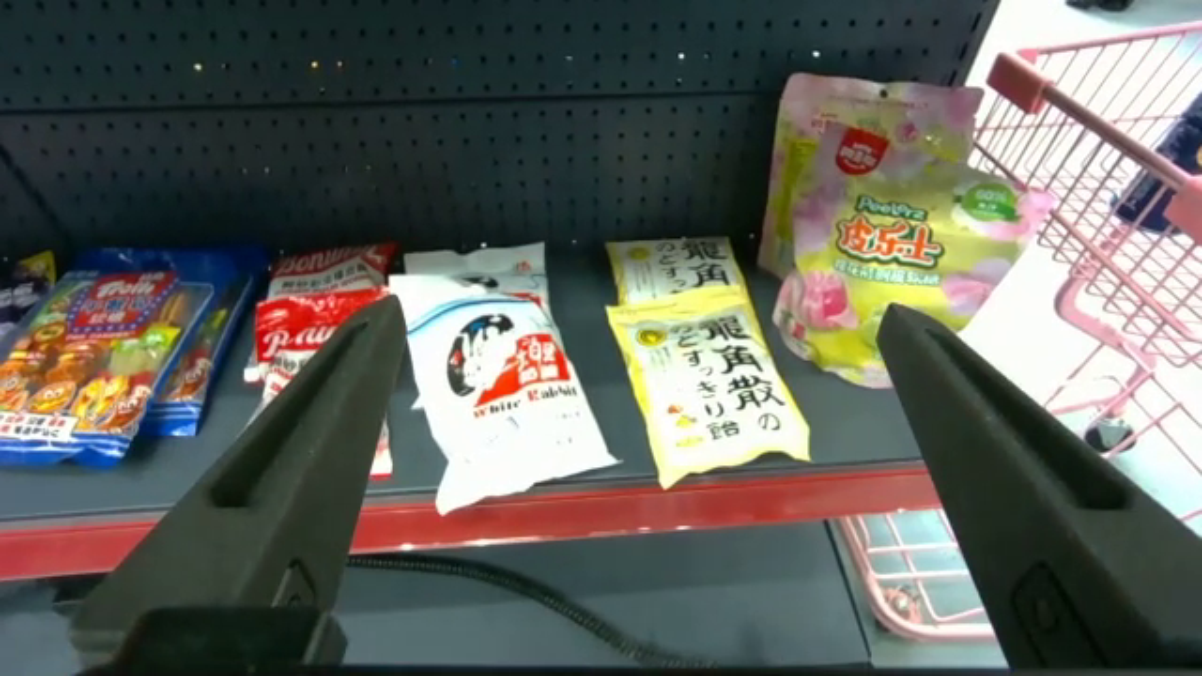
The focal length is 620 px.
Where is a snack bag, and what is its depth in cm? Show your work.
Pixel: (724, 419)
Edge pixels: (640, 405), (772, 363)
Size in pixels = sqrt((772 - 640)**2 + (405 - 363)**2) = 139 px
Physical size ~ 11.8 cm
Distance = focal length * physical size / size in pixels = 620 * 11.8 / 139 = 52.6 cm
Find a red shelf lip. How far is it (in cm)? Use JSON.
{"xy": [64, 547], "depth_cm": 45.7}
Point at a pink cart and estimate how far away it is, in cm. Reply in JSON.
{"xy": [1045, 113], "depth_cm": 48.9}
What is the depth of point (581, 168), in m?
0.58
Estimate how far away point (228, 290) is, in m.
0.57
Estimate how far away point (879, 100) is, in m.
0.52
